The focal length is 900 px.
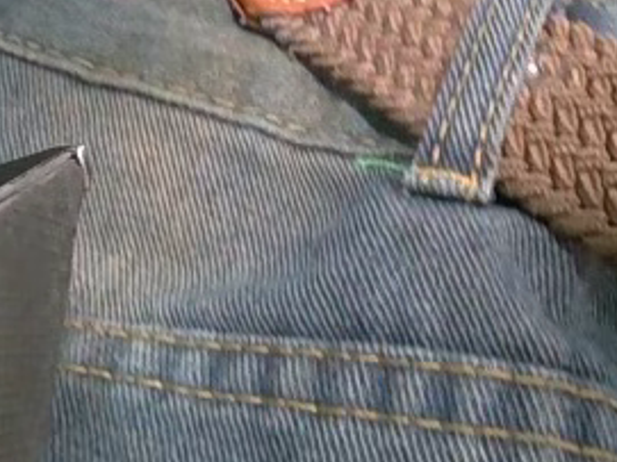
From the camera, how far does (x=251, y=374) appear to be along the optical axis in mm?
119

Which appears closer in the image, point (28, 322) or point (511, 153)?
point (28, 322)

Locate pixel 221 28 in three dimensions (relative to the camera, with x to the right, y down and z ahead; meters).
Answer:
(-0.015, -0.035, 0.151)

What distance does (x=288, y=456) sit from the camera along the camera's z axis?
113 millimetres

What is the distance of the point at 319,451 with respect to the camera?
0.112 metres

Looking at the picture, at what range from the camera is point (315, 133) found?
0.139 m

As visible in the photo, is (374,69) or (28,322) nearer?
(28,322)

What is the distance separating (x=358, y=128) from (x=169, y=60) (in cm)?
3.6

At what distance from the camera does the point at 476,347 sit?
11.2cm

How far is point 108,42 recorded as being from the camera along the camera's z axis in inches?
5.96

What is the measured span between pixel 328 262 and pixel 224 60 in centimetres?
4.4

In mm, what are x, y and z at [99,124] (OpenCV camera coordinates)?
(-35, -18, 145)

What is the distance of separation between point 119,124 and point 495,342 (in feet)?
0.232

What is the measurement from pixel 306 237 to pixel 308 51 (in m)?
0.033

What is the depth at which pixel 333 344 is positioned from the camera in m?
0.118

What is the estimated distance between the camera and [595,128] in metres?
0.122

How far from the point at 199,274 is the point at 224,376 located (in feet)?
0.056

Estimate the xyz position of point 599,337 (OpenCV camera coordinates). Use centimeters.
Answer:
(3.6, 1.3, 11.2)

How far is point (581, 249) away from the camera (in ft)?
0.388

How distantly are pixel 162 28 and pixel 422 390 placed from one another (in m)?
0.079
